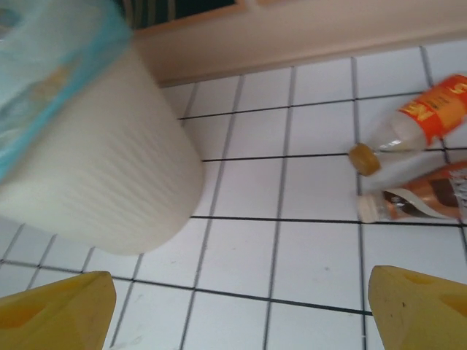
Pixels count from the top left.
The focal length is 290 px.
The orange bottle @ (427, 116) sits 0.33 m from the gripper's fingertips.
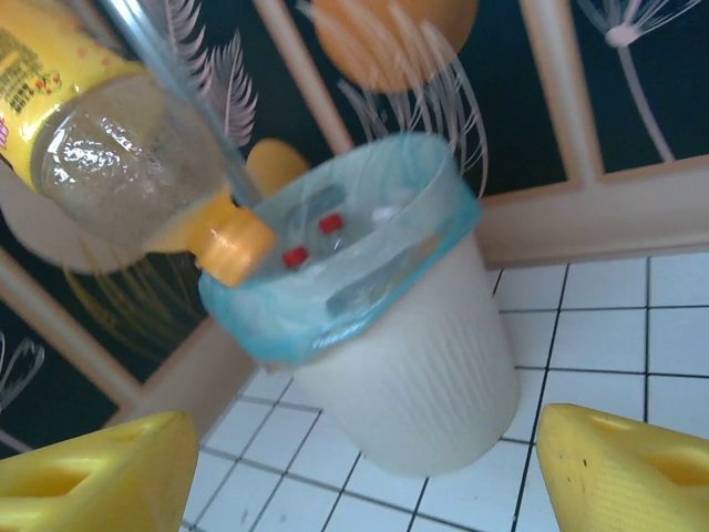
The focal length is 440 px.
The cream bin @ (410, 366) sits 0.29 m from the gripper's fingertips.
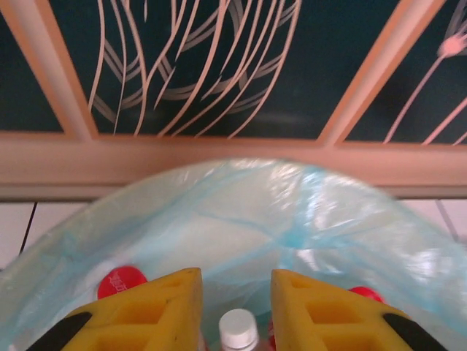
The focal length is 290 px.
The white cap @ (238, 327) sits 0.16 m from the gripper's fingertips.
